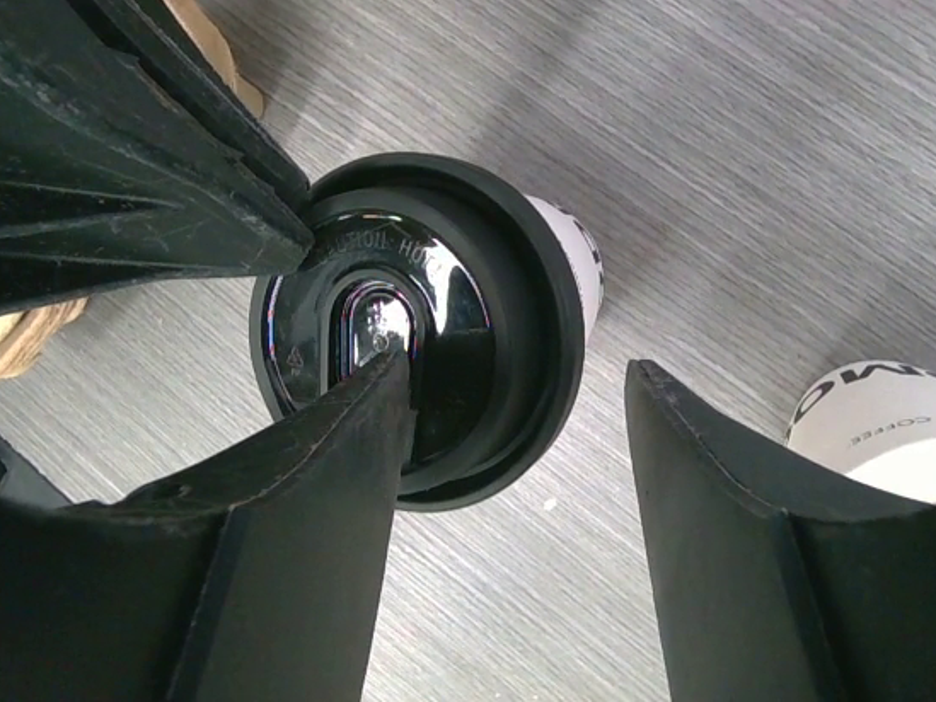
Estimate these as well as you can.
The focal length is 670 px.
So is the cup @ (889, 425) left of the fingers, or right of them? Right.
